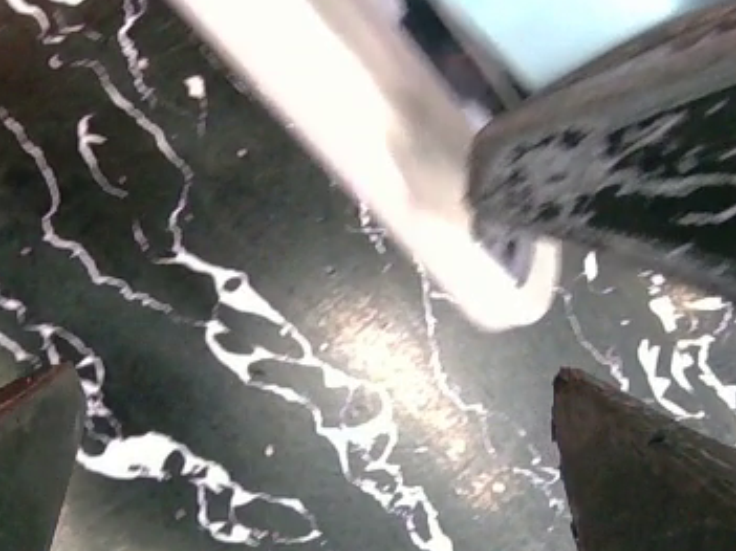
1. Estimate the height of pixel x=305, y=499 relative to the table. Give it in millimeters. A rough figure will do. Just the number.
0
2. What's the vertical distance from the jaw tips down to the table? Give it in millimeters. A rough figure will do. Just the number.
126
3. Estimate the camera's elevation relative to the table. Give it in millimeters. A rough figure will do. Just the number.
271
